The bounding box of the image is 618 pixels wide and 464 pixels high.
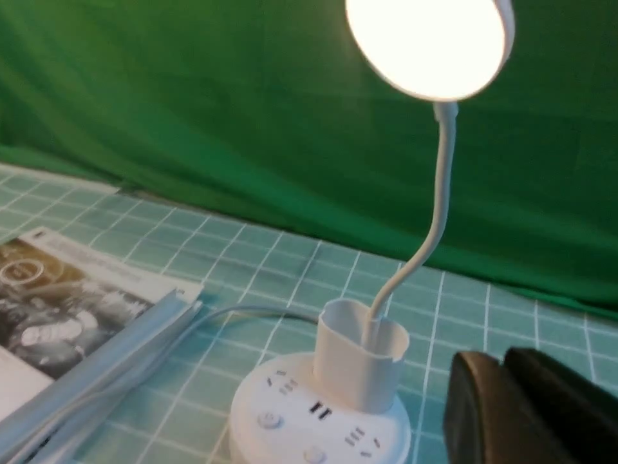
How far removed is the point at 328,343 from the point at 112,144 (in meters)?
0.45

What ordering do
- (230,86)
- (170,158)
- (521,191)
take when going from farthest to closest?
(170,158) > (230,86) > (521,191)

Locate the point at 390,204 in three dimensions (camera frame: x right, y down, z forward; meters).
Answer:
(0.088, -0.030, 0.639)

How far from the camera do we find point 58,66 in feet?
2.35

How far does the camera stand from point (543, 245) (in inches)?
23.65

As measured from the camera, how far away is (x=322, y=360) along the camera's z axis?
43.7cm

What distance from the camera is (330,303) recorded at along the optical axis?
442mm

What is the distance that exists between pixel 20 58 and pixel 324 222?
1.443 feet

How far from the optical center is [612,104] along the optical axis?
0.53 metres

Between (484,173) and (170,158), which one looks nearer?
(484,173)

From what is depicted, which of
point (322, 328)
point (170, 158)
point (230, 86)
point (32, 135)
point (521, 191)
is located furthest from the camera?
point (32, 135)

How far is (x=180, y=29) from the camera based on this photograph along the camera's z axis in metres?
0.64

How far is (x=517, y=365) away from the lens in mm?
99

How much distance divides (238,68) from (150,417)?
0.37m

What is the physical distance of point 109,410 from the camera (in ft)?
1.49

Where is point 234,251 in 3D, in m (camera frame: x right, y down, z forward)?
(-0.085, 0.022, 0.661)

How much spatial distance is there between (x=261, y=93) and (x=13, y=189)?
1.244 ft

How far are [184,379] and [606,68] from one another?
0.45 meters

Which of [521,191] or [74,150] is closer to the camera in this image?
[521,191]

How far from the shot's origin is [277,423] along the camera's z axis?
16.23 inches

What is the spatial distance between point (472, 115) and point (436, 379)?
0.25m

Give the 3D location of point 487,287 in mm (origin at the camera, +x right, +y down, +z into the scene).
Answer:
(187, 58, 621)

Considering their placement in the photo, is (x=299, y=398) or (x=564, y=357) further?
(x=564, y=357)
